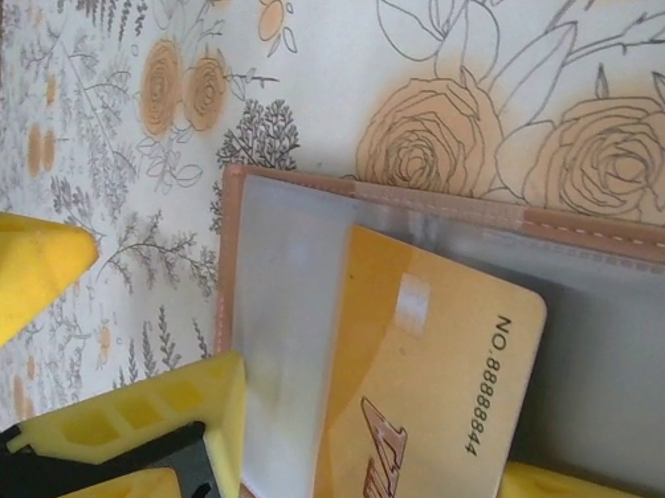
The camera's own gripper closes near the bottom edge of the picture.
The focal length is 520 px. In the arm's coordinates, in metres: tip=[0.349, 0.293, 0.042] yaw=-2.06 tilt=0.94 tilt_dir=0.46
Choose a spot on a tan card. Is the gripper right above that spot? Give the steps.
Tan card: at (436, 342)
Spot straight below the gripper: (391, 473)
Offset right in the image ~ 0.013 m
Offset up in the image ~ 0.026 m
Image right, in the arm's axes = (cos(yaw), sin(yaw)) = (cos(-2.06), sin(-2.06)) = (-0.470, -0.883)
Image up, in the arm's axes = (-sin(yaw), cos(yaw)) = (0.883, -0.470)
Move = offset right * image right + offset up * image up = 0.013 * (-0.470, -0.883) + 0.026 * (0.883, -0.470) = (0.017, -0.024) m
New position = tip + move = (0.349, 0.293) + (0.017, -0.024) = (0.366, 0.269) m
Distance to move = sqrt(0.017**2 + (-0.024)**2) = 0.029 m
Lined up (within 0.02 m)? 0.029 >= 0.02, so no
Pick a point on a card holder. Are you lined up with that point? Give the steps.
Card holder: at (636, 401)
Spot straight below the gripper: (391, 473)
Offset right in the image ~ 0.042 m
Offset up in the image ~ 0.017 m
Image right, in the arm's axes = (cos(yaw), sin(yaw)) = (cos(-2.06), sin(-2.06)) = (-0.470, -0.883)
Image up, in the arm's axes = (-sin(yaw), cos(yaw)) = (0.883, -0.470)
Move = offset right * image right + offset up * image up = 0.042 * (-0.470, -0.883) + 0.017 * (0.883, -0.470) = (-0.005, -0.045) m
New position = tip + move = (0.349, 0.293) + (-0.005, -0.045) = (0.344, 0.248) m
Distance to move = sqrt((-0.005)**2 + (-0.045)**2) = 0.045 m
Lined up (within 0.02 m)? 0.045 >= 0.02, so no
